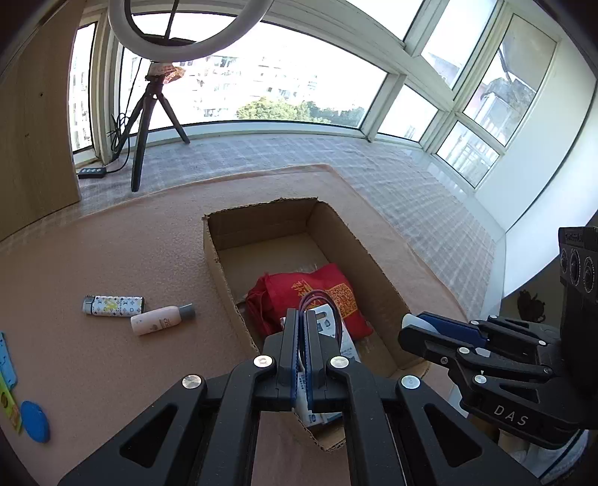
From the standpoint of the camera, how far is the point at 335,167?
565 millimetres

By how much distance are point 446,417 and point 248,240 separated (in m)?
0.29

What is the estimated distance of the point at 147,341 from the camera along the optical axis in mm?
189

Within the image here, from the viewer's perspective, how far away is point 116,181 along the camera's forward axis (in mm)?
303

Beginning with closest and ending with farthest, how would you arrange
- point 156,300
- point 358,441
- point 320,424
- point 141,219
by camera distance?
point 358,441, point 320,424, point 156,300, point 141,219

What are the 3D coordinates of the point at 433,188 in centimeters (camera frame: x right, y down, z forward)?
(53.0, -26.5, 78.0)

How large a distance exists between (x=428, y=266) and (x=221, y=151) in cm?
50.3

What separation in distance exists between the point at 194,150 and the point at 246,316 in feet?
1.26

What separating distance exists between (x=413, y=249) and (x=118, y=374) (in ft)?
1.70

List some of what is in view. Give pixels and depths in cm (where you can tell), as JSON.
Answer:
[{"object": "ring light tripod", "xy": [146, 123]}, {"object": "pink bottle", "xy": [161, 320], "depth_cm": 19.5}, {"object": "patterned lighter", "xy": [112, 305], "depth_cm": 18.5}, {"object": "blue holder", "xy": [8, 359]}, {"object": "blue round lid", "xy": [36, 421]}, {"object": "open cardboard box", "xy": [224, 277]}]

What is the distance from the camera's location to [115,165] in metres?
0.32

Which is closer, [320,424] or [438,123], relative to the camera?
[320,424]

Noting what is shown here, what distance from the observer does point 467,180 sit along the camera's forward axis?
46.66 inches

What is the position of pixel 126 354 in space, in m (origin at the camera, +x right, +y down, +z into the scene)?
(-0.179, 0.103, 0.171)

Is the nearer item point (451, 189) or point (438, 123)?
point (451, 189)

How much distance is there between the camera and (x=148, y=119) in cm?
26.7

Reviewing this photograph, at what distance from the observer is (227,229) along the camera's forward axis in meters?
0.27

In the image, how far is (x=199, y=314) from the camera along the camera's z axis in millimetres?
231
